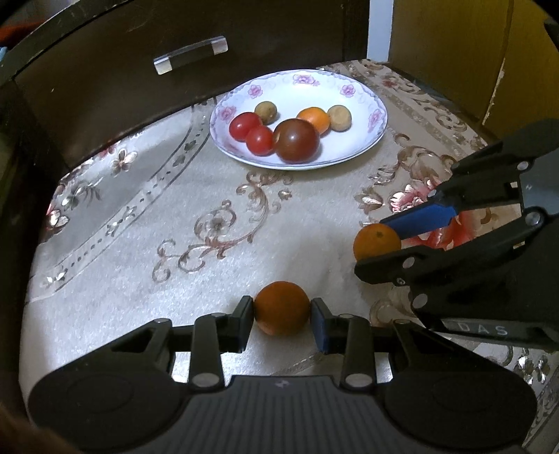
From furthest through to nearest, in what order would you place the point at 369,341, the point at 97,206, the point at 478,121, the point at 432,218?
the point at 478,121
the point at 97,206
the point at 432,218
the point at 369,341

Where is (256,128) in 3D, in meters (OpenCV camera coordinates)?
(-0.022, -0.106, 0.226)

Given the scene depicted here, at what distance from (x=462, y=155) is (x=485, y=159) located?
0.158 meters

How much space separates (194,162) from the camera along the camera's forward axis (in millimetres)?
258

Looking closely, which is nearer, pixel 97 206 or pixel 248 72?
pixel 97 206

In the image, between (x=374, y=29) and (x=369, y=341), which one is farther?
(x=374, y=29)

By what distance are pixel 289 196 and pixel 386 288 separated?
11.2cm

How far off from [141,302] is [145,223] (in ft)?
0.257

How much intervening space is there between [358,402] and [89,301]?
0.234 meters

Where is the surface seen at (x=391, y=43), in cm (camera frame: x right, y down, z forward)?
(40.4, -72.4, 67.3)

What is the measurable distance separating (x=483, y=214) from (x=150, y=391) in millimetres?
271

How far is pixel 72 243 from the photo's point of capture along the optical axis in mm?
217

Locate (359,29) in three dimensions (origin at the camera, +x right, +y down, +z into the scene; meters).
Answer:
(0.121, -0.326, 0.285)

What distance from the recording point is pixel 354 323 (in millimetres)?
97

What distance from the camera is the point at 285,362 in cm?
15.8

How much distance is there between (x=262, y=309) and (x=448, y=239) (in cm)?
16.2

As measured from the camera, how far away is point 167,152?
0.889 ft

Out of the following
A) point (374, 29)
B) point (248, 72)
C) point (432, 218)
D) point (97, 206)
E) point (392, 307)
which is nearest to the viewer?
point (432, 218)

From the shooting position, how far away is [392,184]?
219mm

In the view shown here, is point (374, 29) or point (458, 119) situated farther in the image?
point (374, 29)

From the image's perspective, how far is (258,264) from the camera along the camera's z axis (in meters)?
0.195

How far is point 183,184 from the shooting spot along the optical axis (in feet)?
0.800

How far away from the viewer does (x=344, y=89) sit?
10.35 inches
